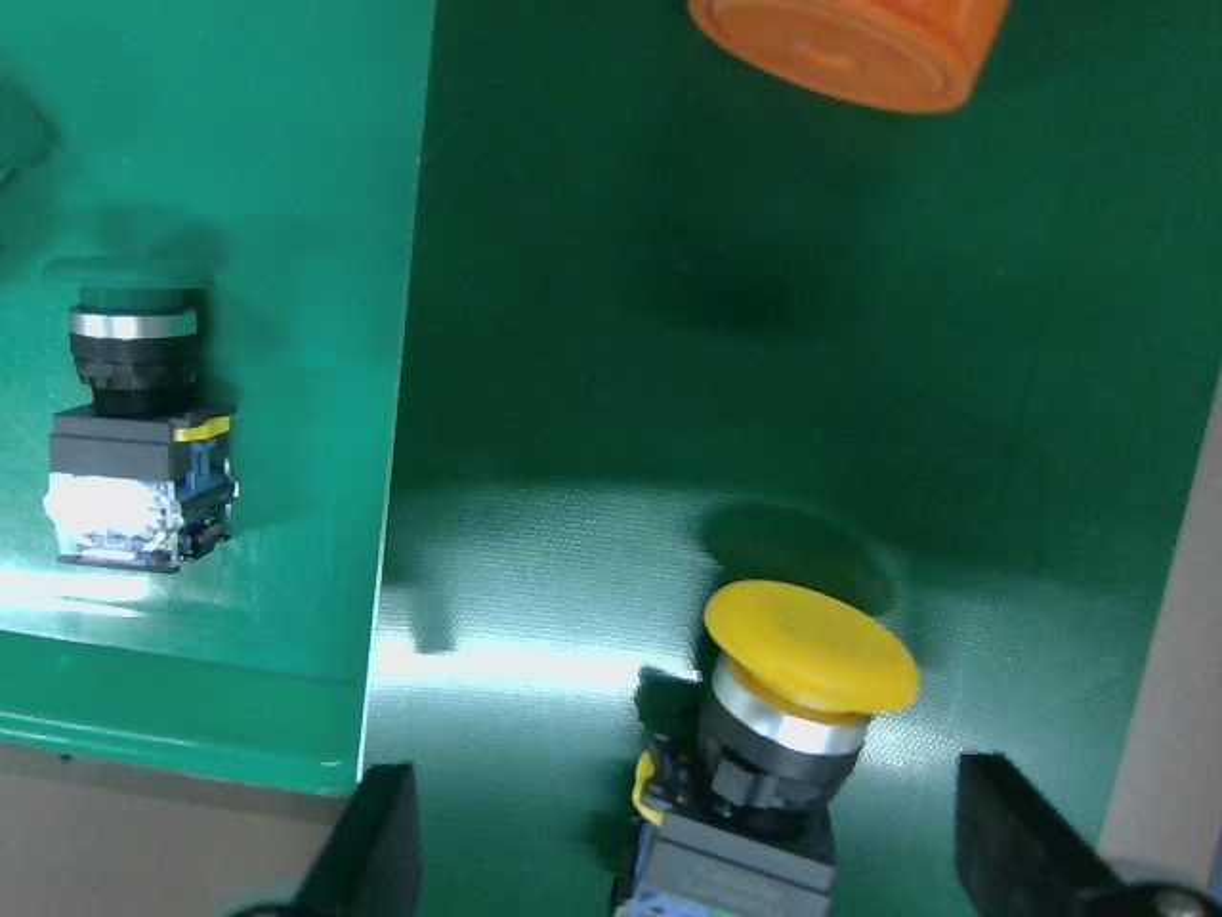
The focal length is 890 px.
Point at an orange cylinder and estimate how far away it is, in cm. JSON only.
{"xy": [898, 56], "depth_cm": 12.4}
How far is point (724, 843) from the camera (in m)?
0.161
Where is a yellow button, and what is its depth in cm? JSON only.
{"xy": [812, 650], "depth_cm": 15.3}
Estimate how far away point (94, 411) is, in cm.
22.7
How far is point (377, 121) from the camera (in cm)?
23.2
